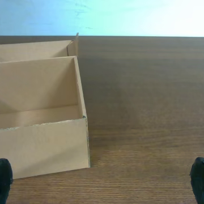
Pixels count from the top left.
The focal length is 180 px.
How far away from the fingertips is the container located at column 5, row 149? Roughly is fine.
14 centimeters
